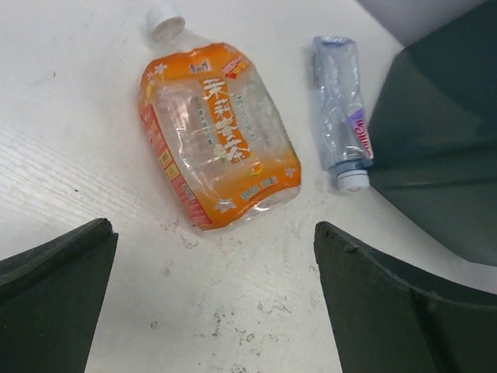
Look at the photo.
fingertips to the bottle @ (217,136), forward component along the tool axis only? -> Roughly 12.1 cm.
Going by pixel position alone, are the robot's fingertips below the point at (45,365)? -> No.
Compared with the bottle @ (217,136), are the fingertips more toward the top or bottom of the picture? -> Bottom.
